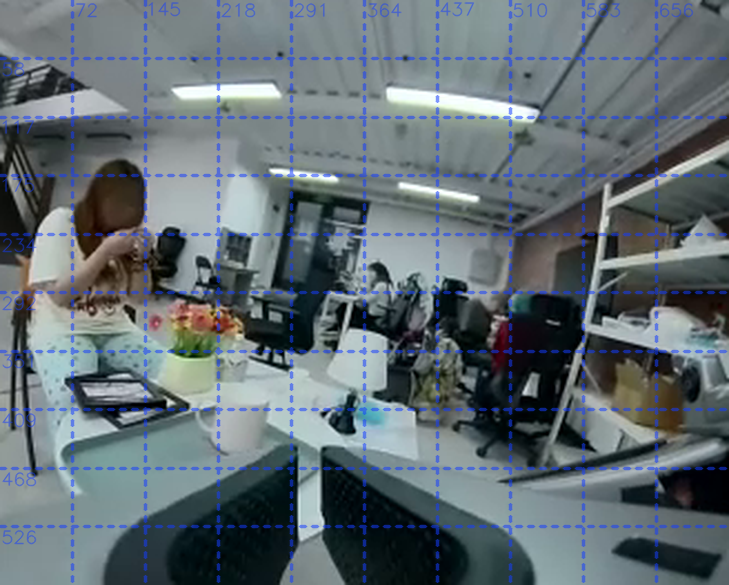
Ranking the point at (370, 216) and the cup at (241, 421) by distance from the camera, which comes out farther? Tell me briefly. I'd go with the point at (370, 216).
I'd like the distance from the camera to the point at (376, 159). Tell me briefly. About 5.05 m from the camera.
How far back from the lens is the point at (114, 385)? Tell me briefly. I'd say 0.50 m.
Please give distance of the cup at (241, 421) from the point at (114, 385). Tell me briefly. I'd say 0.28 m.
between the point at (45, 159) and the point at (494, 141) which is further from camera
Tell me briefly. The point at (45, 159) is the farther one.
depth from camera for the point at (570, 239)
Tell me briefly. Roughly 4.07 m.
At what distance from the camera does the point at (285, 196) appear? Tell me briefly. Depth: 5.29 m.
